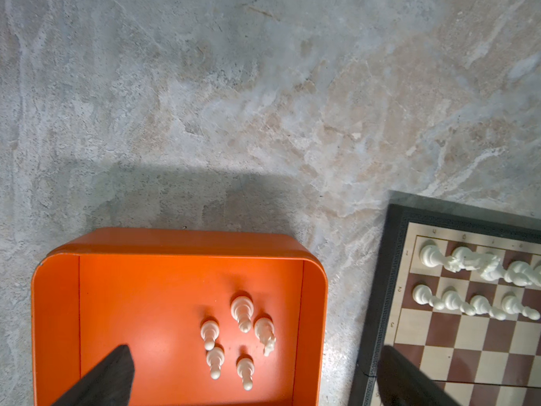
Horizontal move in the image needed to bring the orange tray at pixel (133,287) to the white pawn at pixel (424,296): right.
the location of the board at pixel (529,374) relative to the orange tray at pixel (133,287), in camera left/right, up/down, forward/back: 37.3cm right, 9.5cm down and 4.7cm forward
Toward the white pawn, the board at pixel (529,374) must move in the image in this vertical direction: up.
